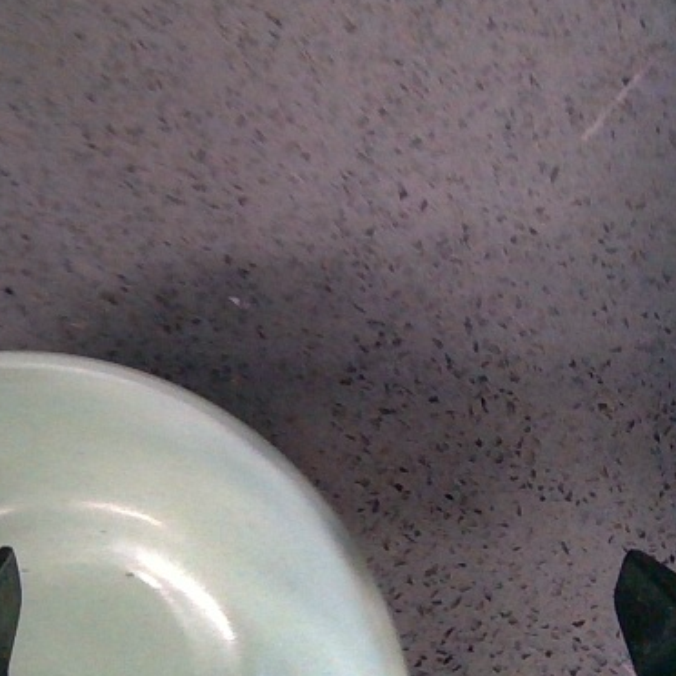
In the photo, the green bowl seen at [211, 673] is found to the left of the gripper.
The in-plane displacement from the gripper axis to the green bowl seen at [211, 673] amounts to 0.015 metres to the left and 0.061 metres down.
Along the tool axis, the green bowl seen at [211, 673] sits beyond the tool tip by 0.033 metres.
